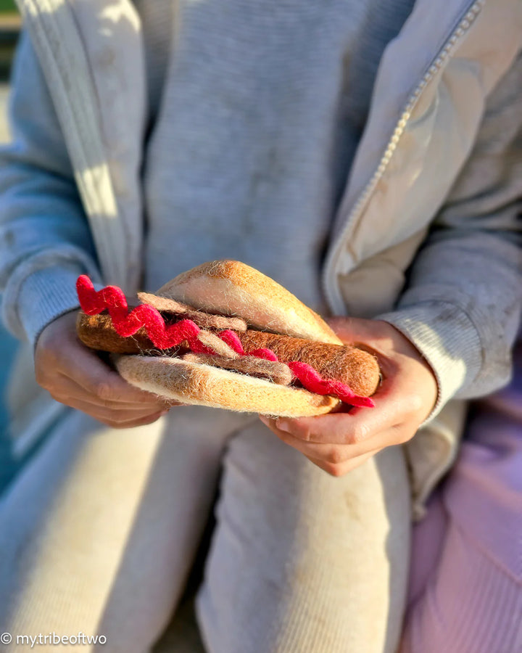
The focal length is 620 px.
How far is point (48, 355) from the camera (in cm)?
38.9
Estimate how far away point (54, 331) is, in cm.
39.2
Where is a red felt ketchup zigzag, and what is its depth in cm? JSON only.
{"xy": [191, 335], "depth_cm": 30.4}
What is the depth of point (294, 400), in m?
0.302
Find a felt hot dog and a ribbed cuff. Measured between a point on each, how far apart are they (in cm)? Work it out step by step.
Felt hot dog: at (227, 343), depth ~ 31.0 cm
Ribbed cuff: at (441, 344), depth ~ 38.2 cm
Gap in the image plane ~ 12.8 cm
Depth gap = 38.2 - 31.0 = 7.2 cm
Distance = sqrt(gap in the image plane**2 + depth gap**2) = sqrt(12.8**2 + 7.2**2) = 14.7 cm
